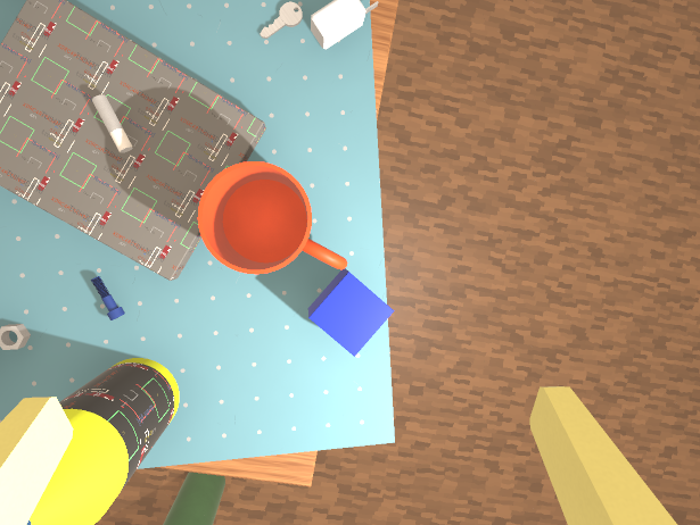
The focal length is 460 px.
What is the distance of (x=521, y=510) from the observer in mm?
1131

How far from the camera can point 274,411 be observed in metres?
0.408

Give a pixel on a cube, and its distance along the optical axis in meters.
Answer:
[348,311], 0.361 meters

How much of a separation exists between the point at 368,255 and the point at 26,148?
28.4cm

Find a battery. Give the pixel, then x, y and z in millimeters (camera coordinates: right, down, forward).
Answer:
(112, 123), at (-181, -106, 348)

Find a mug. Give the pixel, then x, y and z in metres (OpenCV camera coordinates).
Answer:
(258, 219), at (-0.078, -0.037, 0.393)

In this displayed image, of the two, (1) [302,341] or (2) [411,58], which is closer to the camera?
(1) [302,341]

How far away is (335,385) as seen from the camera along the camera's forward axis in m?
0.412

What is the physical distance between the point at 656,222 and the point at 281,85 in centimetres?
108.3

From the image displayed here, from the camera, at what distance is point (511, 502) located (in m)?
1.127

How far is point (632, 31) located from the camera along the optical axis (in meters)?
1.084

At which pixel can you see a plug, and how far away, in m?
(339, 18), 0.367 m

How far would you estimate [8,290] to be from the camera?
380mm

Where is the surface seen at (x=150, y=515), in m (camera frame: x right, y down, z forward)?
(-0.453, 0.576, 1.042)

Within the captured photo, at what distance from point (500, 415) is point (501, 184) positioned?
55.2 centimetres

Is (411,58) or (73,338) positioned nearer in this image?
(73,338)

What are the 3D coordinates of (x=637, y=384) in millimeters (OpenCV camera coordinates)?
(711, 302, 1141)

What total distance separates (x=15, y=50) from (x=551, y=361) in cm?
114.1

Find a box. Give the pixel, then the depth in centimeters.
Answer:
[76, 148], 35.7 centimeters

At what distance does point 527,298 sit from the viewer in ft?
3.606

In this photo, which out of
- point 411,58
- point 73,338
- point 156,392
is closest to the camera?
point 156,392

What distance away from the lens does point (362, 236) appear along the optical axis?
1.333 ft

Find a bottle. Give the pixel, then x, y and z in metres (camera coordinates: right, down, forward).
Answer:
[105, 443], at (-0.142, 0.105, 0.265)
